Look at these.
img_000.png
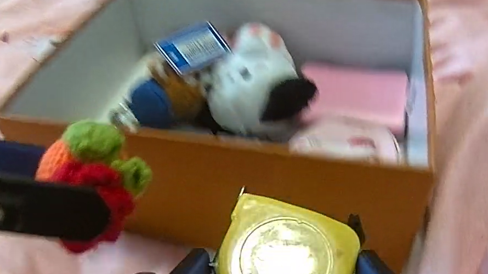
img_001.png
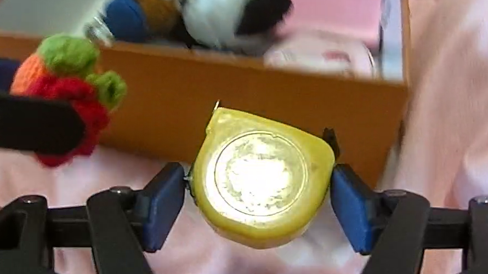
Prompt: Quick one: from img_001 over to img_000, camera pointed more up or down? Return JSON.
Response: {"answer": "up"}

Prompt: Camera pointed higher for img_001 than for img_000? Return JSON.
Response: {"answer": "no"}

